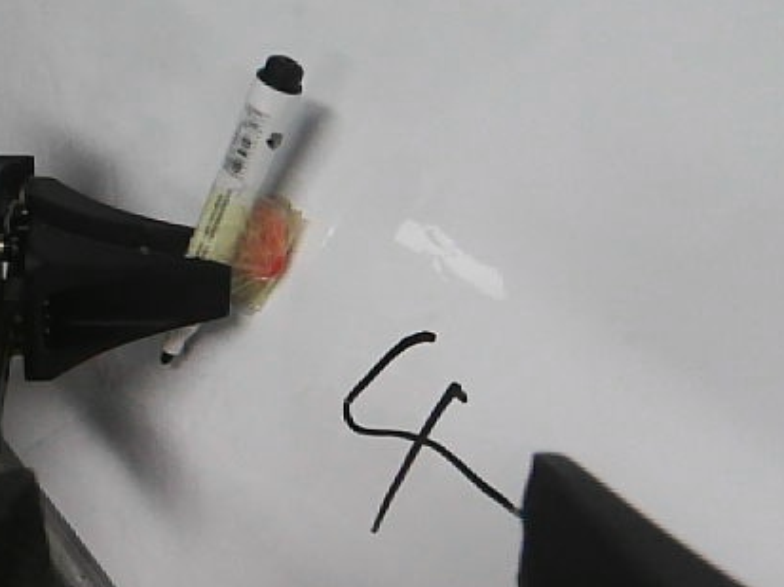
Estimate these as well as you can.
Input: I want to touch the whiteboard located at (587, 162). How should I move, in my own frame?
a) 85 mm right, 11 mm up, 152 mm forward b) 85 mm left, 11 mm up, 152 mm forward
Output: a
